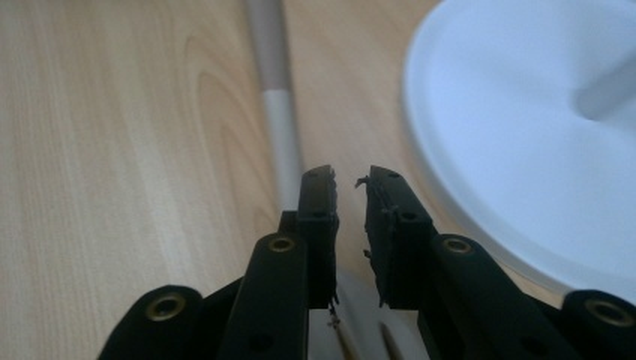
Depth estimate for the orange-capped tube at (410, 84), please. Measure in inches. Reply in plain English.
I don't see any orange-capped tube in this image.
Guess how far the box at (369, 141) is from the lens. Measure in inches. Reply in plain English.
This photo doesn't show any box.
does the spot at (537, 116) exceed 17 inches in distance from the camera
Write 1 for yes and 0 for no.
0
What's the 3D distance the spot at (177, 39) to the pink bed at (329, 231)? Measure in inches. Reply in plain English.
I can't see the pink bed here.
How far is the handle at (273, 96) from where the picture was taken? Measure in inches. Reply in plain English.
Looks like 7.2 inches.
